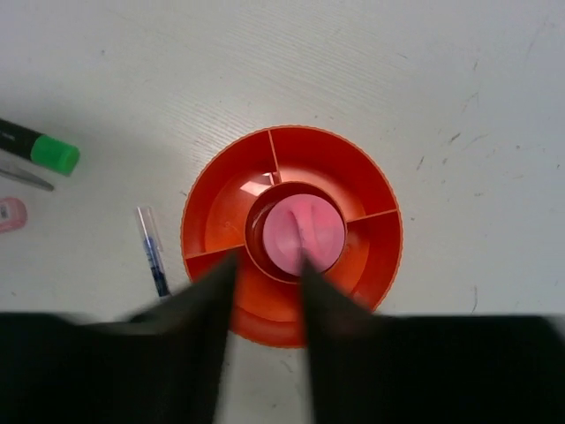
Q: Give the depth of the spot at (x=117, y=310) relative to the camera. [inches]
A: around 12.3 inches
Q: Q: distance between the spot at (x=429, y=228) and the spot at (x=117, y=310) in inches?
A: around 11.8 inches
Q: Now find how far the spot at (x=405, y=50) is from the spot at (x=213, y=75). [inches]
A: around 7.7 inches
